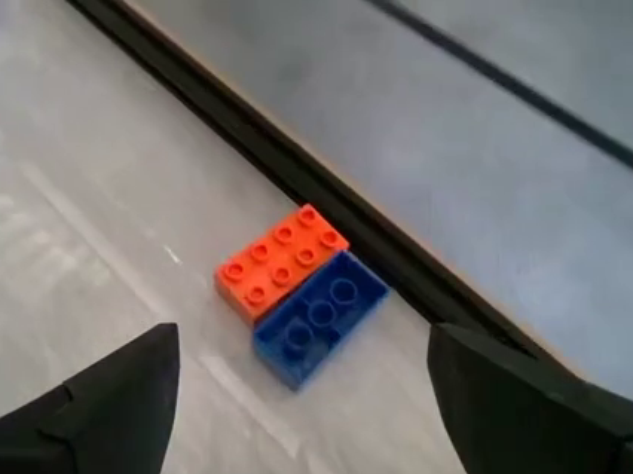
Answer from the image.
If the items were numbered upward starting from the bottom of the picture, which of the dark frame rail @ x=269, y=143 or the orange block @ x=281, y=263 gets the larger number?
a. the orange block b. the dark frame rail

b.

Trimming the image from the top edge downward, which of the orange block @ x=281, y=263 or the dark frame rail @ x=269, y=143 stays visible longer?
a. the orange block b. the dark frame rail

a.

